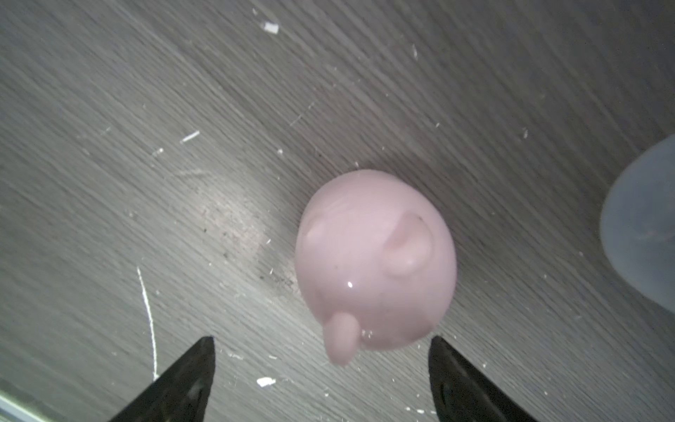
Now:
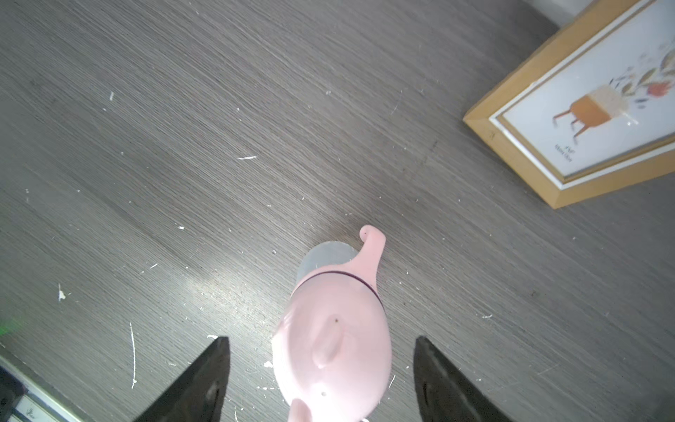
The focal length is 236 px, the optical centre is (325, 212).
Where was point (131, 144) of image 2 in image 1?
out of view
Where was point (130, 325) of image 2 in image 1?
[138, 273]
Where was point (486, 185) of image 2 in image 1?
out of view
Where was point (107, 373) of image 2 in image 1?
[97, 358]
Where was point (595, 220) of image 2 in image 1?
out of view
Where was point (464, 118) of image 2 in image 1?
out of view
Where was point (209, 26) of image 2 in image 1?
out of view
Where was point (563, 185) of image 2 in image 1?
out of view
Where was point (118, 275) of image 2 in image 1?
[94, 154]
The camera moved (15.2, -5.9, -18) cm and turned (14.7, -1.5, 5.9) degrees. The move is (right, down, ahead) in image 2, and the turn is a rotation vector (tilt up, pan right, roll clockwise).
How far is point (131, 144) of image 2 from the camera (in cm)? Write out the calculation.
Same point in image 1: out of view, so can't triangulate
Estimated depth ≈ 29.7 cm
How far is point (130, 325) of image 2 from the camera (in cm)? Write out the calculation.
Same point in image 1: (138, 273)
Lens distortion: small, but non-square pixels can throw off triangulation
Estimated depth ≈ 29.9 cm
